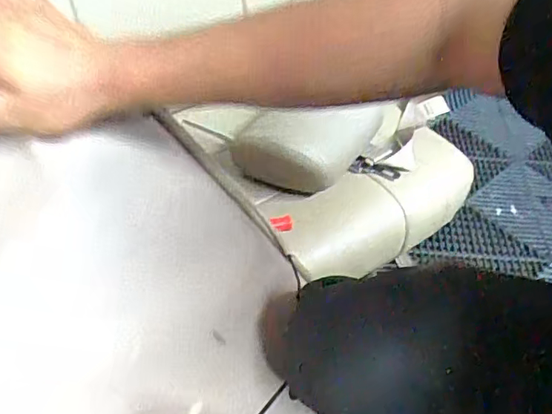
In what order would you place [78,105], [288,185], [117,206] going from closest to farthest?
[78,105] < [117,206] < [288,185]

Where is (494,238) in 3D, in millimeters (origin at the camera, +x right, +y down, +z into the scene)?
(415, 60, 1008)

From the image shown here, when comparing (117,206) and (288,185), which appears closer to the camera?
(117,206)

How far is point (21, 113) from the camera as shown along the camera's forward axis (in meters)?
0.360

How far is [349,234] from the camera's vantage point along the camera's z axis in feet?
2.809

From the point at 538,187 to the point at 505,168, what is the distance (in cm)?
7.4

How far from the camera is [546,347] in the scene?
46.0cm

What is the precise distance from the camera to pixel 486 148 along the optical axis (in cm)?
115.0

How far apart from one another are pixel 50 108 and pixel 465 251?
820mm

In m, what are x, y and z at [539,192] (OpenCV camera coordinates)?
(0.537, -0.030, 1.083)

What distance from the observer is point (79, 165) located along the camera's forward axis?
39.6 centimetres

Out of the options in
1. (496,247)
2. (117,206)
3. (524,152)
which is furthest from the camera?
(524,152)

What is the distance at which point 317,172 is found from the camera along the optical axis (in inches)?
33.16

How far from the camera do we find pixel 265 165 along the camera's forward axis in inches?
32.00

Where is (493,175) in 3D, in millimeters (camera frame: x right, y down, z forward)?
(453, -66, 1104)

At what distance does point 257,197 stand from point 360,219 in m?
0.168

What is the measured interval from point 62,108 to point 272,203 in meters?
0.512

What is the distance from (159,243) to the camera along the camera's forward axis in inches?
17.50

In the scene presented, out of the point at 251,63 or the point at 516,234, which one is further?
the point at 516,234

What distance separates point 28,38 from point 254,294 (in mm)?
265

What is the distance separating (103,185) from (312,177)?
47.4cm

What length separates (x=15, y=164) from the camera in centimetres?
37.8

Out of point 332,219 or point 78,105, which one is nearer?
point 78,105
